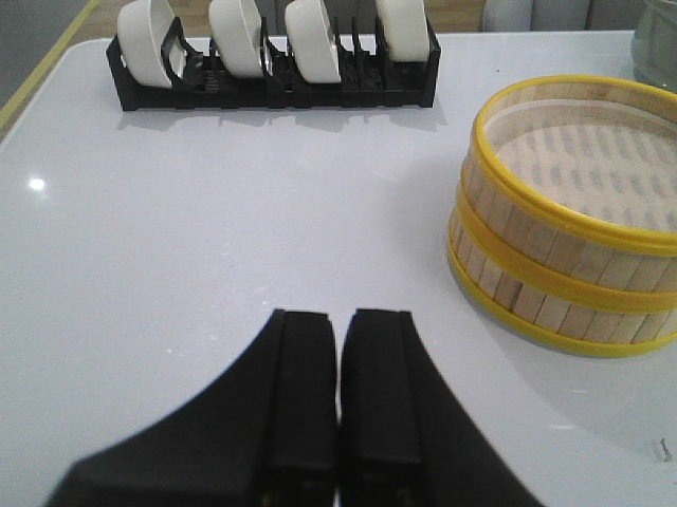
* **more remote of point (638,274) and point (293,231):** point (293,231)
* **point (175,445) camera depth (centimetres):** 7
* **farther from lens, point (600,87) or point (389,128):** point (389,128)
* **point (405,205) vs point (47,119) nearer:** point (405,205)
* **Euclidean point (47,119)–point (389,128) (centimetres):** 43
